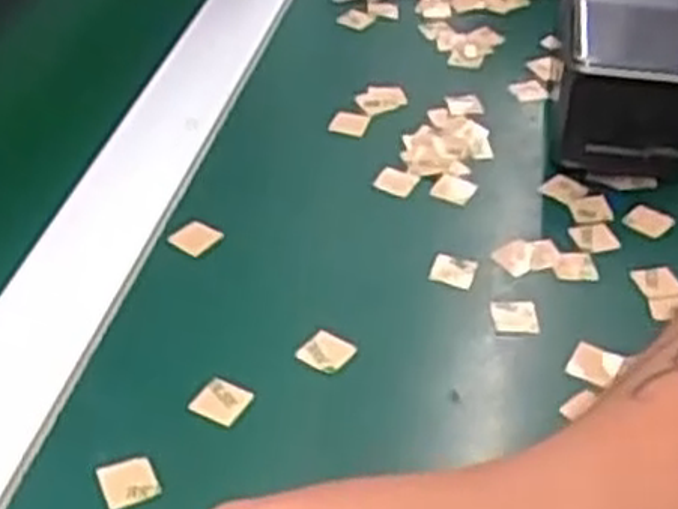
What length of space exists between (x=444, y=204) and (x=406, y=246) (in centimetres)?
3.0

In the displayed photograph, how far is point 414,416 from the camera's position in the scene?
34.8 cm

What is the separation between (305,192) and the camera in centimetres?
43.0

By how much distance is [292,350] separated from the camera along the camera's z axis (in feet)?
1.187

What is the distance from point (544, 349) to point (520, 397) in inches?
0.99

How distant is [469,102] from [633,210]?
98 millimetres

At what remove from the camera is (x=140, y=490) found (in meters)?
0.317

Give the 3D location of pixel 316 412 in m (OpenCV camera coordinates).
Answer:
(-0.007, 0.050, 0.347)

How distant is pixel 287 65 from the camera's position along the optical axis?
1.683ft

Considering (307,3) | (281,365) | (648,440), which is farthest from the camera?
(307,3)

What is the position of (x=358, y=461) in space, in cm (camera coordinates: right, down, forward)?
(0.6, 6.4, 33.9)

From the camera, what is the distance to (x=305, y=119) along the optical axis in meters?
0.469

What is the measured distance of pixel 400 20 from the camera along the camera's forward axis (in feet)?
1.836

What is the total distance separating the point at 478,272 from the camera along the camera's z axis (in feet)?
1.298

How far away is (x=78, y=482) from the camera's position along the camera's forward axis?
320 mm

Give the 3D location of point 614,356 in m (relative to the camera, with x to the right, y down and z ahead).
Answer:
(0.090, 0.033, 0.360)

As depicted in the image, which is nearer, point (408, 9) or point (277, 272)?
point (277, 272)

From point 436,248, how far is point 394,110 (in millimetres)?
99

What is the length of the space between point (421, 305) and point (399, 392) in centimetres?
4.1

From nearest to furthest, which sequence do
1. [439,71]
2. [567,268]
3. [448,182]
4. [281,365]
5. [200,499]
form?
[200,499] → [281,365] → [567,268] → [448,182] → [439,71]

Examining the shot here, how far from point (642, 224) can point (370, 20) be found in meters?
0.200

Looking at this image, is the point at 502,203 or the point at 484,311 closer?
the point at 484,311
